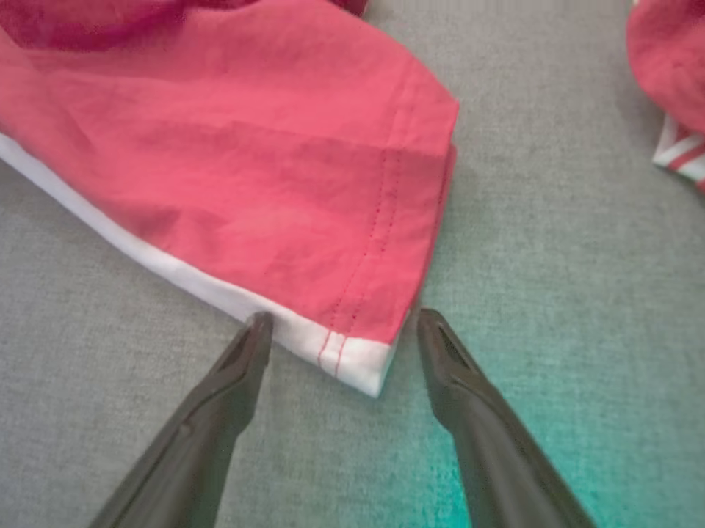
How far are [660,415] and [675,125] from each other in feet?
0.30

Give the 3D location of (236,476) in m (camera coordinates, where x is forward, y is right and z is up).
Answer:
(0.091, -0.031, -0.057)

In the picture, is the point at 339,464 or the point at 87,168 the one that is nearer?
the point at 339,464

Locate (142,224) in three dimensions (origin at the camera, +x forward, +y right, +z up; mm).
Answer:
(115, -68, 13)

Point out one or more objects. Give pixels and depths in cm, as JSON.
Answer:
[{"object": "garment", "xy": [280, 169], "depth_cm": 12.3}]

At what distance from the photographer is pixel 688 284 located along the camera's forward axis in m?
0.10

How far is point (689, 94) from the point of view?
111 millimetres

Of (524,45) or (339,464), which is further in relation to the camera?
(524,45)

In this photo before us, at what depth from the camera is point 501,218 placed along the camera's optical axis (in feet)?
0.39

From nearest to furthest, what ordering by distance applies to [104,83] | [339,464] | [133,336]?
[339,464], [133,336], [104,83]

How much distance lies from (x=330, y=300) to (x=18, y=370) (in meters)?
0.11

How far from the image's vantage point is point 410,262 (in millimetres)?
106

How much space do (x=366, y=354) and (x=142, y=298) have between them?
0.254 feet

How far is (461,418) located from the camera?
2.91 inches

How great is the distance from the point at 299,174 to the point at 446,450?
9.3 cm

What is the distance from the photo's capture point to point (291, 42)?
0.437 ft

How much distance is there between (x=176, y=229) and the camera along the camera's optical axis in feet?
0.37

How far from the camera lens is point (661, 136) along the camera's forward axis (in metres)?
0.13
